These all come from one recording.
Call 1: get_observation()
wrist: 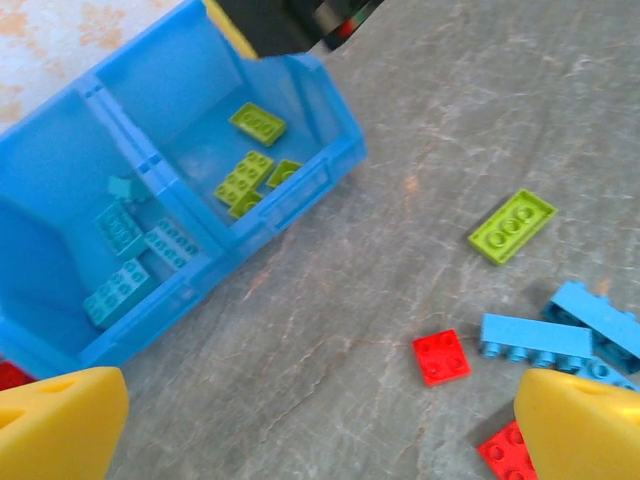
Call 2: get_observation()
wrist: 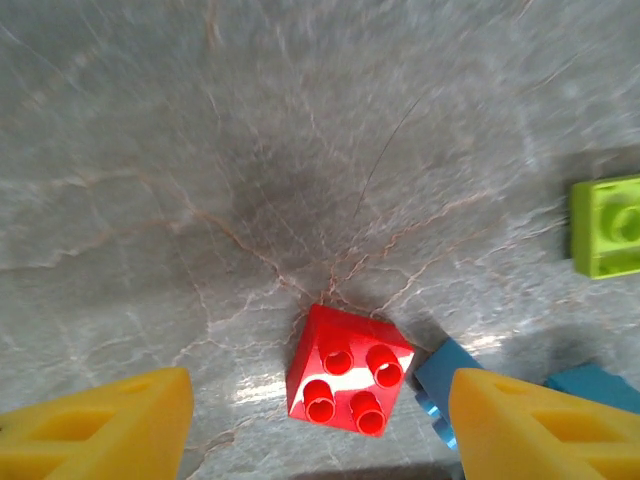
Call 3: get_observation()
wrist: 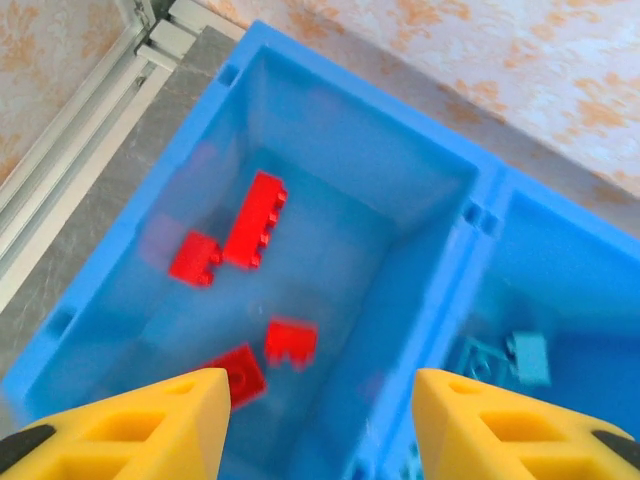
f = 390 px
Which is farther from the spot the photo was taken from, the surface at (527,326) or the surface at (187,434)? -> surface at (527,326)
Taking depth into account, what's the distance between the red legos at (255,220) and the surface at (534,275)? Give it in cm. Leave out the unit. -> 19.7
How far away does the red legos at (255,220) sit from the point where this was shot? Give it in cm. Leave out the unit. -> 26.0
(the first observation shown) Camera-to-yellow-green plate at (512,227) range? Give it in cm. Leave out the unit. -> 31.5
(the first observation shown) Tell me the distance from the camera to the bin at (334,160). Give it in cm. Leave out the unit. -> 33.6
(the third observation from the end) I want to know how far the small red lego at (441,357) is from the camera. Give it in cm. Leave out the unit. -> 27.4
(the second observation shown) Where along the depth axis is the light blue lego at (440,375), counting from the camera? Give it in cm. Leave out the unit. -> 13.3
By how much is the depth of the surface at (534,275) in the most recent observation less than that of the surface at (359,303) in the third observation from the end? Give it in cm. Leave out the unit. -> 5.2
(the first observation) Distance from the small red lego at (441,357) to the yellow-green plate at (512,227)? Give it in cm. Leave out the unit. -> 12.3
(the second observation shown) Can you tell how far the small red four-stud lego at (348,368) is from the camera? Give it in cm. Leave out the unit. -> 11.6
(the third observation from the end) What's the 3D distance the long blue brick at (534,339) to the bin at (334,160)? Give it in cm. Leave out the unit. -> 20.1
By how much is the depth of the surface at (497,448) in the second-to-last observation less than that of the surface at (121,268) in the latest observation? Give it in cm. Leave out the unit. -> 10.7
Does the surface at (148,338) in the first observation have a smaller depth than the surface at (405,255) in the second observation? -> no
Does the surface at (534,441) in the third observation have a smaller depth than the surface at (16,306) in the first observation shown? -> yes
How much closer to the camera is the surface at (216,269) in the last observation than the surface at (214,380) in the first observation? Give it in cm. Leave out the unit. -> 4.8
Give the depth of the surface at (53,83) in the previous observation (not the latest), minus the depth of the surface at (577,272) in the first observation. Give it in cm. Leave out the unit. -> -18.0
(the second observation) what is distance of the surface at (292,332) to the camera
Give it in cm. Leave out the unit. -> 13.5
